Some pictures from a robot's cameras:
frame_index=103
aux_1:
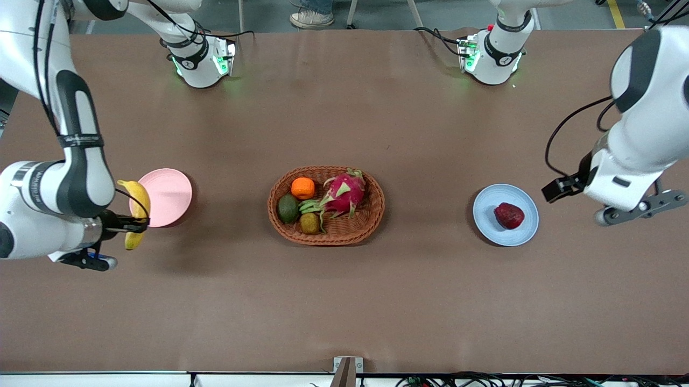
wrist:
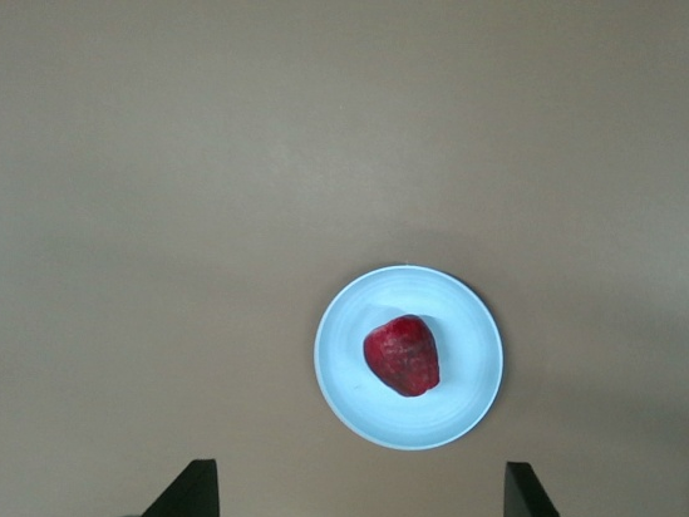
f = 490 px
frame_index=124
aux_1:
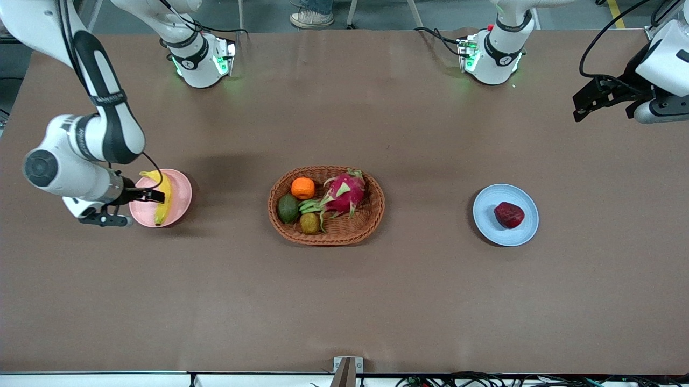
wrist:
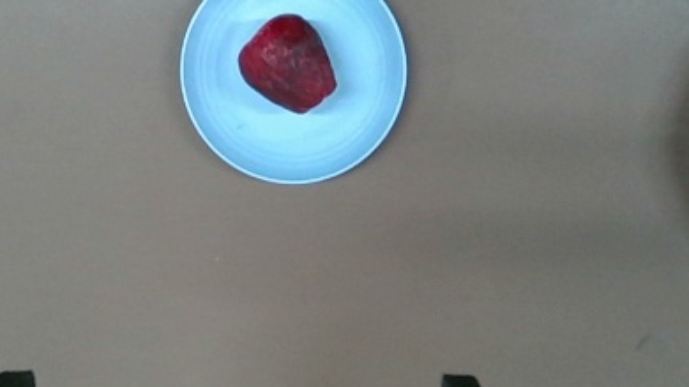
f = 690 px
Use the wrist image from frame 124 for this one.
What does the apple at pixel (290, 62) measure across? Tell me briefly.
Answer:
About 7.8 centimeters.
